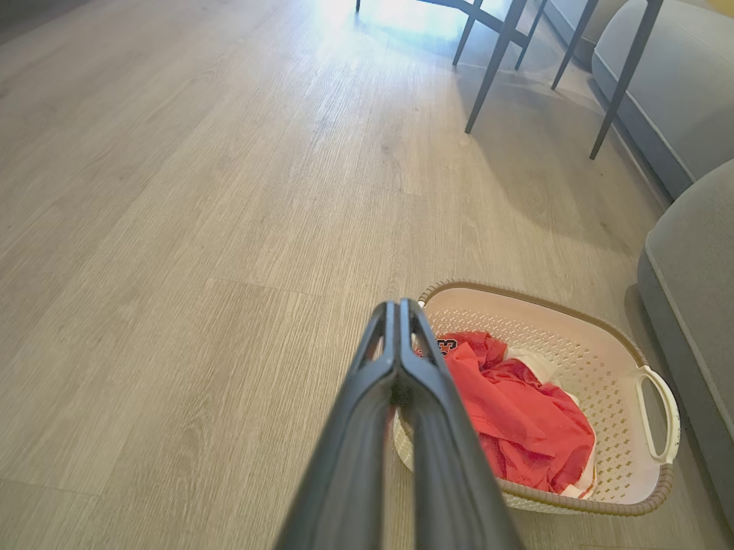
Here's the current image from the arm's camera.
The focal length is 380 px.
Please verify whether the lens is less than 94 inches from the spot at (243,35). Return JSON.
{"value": true}
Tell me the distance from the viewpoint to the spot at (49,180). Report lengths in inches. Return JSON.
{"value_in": 28.4}
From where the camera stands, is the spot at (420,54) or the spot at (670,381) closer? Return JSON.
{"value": "spot at (670,381)"}
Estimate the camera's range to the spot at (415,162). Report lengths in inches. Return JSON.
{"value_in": 35.1}
